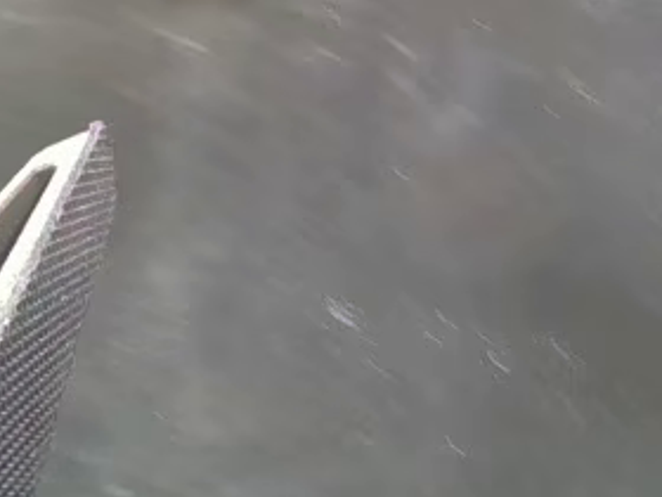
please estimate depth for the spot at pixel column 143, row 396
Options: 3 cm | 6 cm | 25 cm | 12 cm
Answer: 25 cm
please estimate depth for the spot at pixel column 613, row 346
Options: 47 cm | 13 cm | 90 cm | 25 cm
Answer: 25 cm
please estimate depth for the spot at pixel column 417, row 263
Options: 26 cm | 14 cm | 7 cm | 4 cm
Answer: 26 cm
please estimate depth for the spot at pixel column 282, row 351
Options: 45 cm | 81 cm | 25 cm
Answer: 25 cm
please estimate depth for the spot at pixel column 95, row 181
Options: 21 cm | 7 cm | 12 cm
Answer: 12 cm
